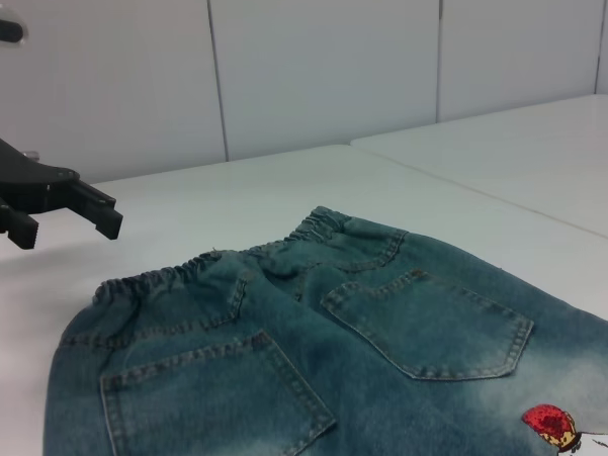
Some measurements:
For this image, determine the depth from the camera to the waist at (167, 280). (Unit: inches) About 20.0 in.
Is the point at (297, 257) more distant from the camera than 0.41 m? Yes.
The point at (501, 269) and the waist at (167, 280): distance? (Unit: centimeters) About 27.3 cm.
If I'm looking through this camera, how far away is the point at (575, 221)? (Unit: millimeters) About 606 mm.
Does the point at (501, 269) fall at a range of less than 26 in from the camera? Yes.
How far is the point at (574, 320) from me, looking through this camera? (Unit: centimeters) About 43.0 cm.
